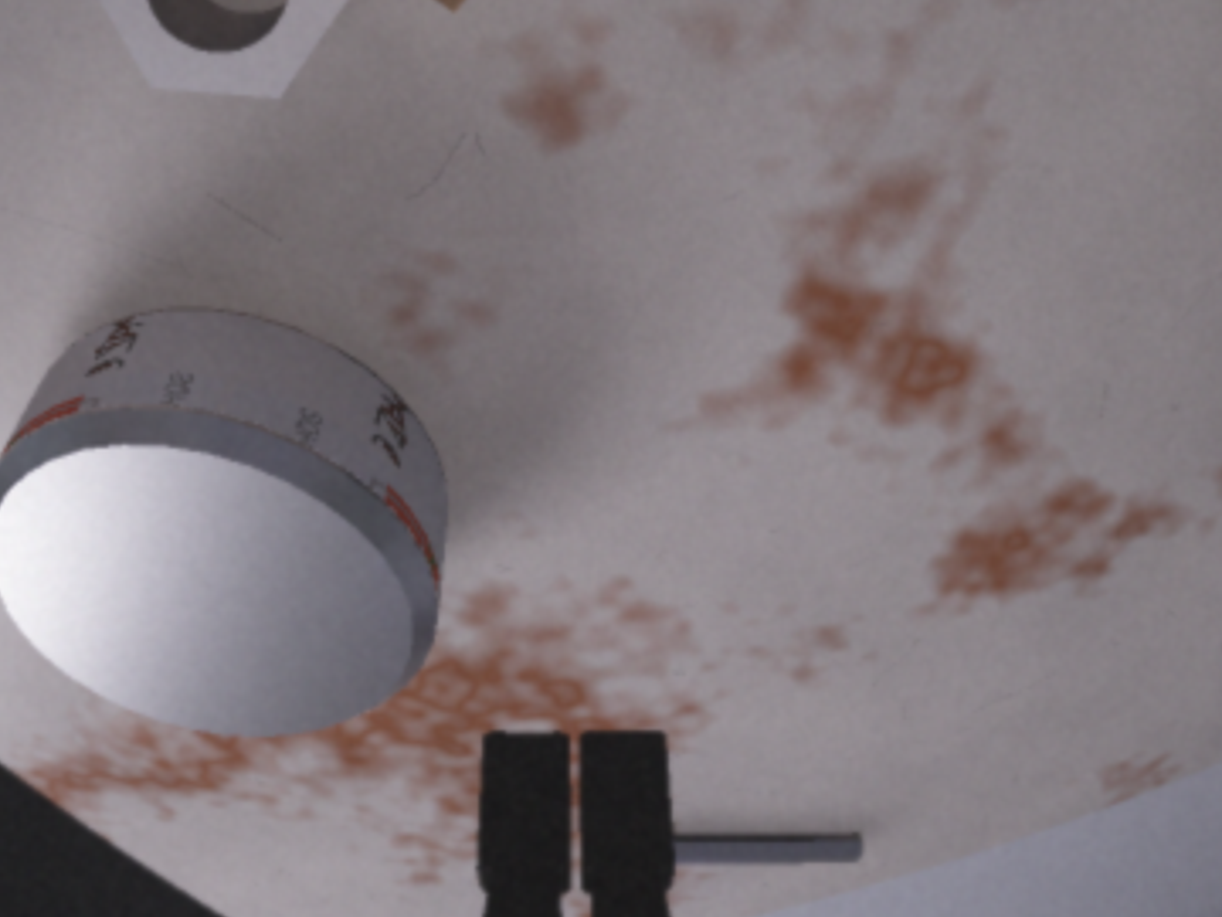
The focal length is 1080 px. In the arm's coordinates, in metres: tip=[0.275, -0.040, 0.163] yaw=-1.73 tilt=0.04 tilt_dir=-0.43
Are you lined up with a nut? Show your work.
Nut: pixel (198, 25)
Spot straight below the gripper: (565, 315)
Error right in the image ≈ -0.052 m
Error up in the image ≈ 0.057 m
Image right, in the arm's axes = (cos(yaw), sin(yaw)) = (cos(-1.73), sin(-1.73)) = (-0.159, -0.987)
Image up, in the arm's axes = (-sin(yaw), cos(yaw)) = (0.987, -0.159)
Move = error right × image right + error up × image up = -0.052 × (-0.159, -0.987) + 0.057 × (0.987, -0.159) = (0.065, 0.042) m
Target = tip + move = (0.275, -0.040) + (0.065, 0.042) = (0.340, 0.002) m
Distance to move = √(0.065² + 0.042²) = 0.077 m
Lined up (within 0.02 m)? 0.077 ≥ 0.02, so no
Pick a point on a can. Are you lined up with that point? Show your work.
Can: pixel (218, 524)
Spot straight below the gripper: (565, 315)
Error right in the image ≈ -0.055 m
Error up in the image ≈ -0.015 m
Image right, in the arm's axes = (cos(yaw), sin(yaw)) = (cos(-1.73), sin(-1.73)) = (-0.159, -0.987)
Image up, in the arm's axes = (-sin(yaw), cos(yaw)) = (0.987, -0.159)
Move = error right × image right + error up × image up = -0.055 × (-0.159, -0.987) + (-0.015) × (0.987, -0.159) = (-0.006, 0.057) m
Target = tip + move = (0.275, -0.040) + (-0.006, 0.057) = (0.269, 0.017) m
Distance to move = √((-0.006)² + 0.057²) = 0.057 m
Lined up (within 0.02 m)? 0.057 ≥ 0.02, so no
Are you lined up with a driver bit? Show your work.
Driver bit: pixel (768, 847)
Spot straight below the gripper: (565, 315)
Error right in the image ≈ 0.058 m
Error up in the image ≈ -0.182 m
Image right, in the arm's axes = (cos(yaw), sin(yaw)) = (cos(-1.73), sin(-1.73)) = (-0.159, -0.987)
Image up, in the arm's axes = (-sin(yaw), cos(yaw)) = (0.987, -0.159)
Move = error right × image right + error up × image up = 0.058 × (-0.159, -0.987) + (-0.182) × (0.987, -0.159) = (-0.189, -0.028) m
Target = tip + move = (0.275, -0.040) + (-0.189, -0.028) = (0.086, -0.068) m
Distance to move = √((-0.189)² + (-0.028)²) = 0.191 m
Lined up (within 0.02 m)? 0.191 ≥ 0.02, so no
